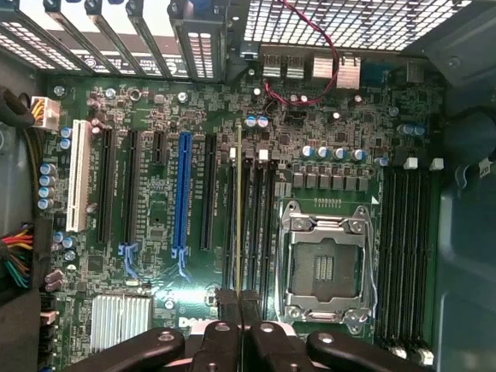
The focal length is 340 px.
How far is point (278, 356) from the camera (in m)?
0.081
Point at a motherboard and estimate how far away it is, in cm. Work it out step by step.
Location: (189, 190)
Endpoints: (54, 223), (411, 209)
Apparent size = √((411 - 54)² + (223 - 209)²) = 357 px
True size ≈ 28.4 cm
Depth = focal length × true size / apparent size = 340 × 28.4 / 357 = 27.0 cm
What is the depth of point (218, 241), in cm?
27.0
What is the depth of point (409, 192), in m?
0.268
